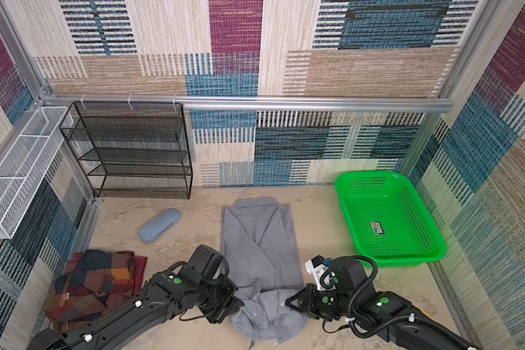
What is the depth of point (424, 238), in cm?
101.8
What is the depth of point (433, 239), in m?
0.980
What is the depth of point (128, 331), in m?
0.504
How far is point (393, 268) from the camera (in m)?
1.004
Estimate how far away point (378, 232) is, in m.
1.091
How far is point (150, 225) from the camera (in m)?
1.105
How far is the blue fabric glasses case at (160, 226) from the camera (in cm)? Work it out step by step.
Endpoints: (141, 241), (178, 210)
Real span ~ 17.2 cm
Span in pixels = sqrt((178 - 141)**2 + (241 - 210)**2) = 48 px
Focal length ~ 320 px
Distance = focal length * real span / span in pixels = 320 * 17.2 / 48 = 114.7 cm
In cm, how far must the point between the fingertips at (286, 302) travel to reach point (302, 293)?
6.2
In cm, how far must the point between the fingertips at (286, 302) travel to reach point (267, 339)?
10.3
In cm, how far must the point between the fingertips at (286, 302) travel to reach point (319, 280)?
11.5
